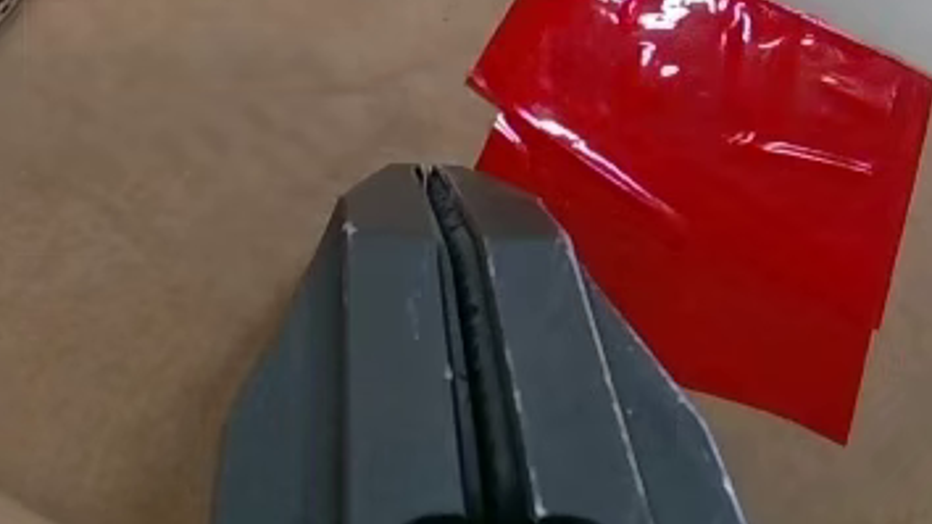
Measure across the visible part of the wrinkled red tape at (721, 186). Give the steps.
True size ≈ 5.1 cm
Edge pixels: (476, 61), (891, 273)
Size in the image = √((891 - 476)² + (273 - 61)²) = 466 px
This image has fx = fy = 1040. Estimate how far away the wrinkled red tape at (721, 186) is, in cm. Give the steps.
Depth = focal length × true size / size in the image = 1040 × 5.1 / 466 = 11.4 cm
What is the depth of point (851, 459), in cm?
10.2
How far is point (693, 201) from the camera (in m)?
0.114
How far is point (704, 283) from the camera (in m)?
0.109
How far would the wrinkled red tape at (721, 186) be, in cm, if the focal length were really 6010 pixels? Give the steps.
Depth = focal length × true size / size in the image = 6010 × 5.1 / 466 = 65.8 cm
